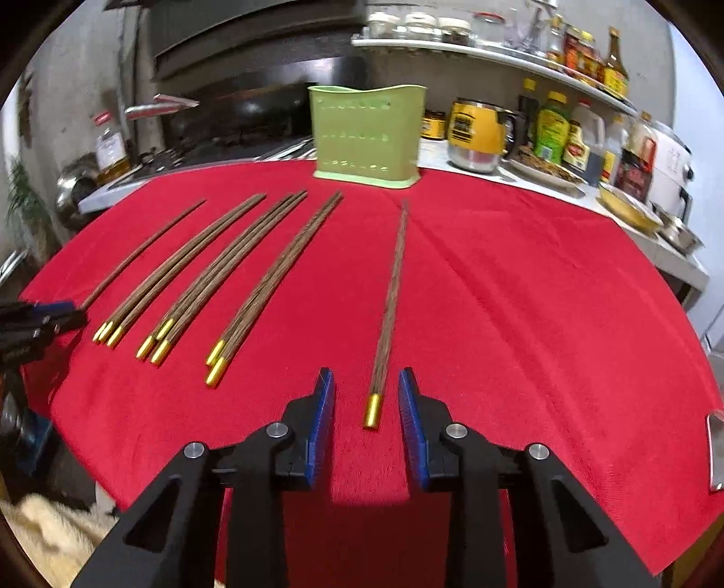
| depth gap the surface at (479, 218) vs the surface at (324, 330) (cm) | 11.4 |
| the surface at (248, 395) distance from viewpoint (cm) | 12.6 |
| the surface at (358, 246) camera range (cm) | 22.4 |
| the surface at (248, 395) to the surface at (290, 534) dist (cm) | 7.1 |
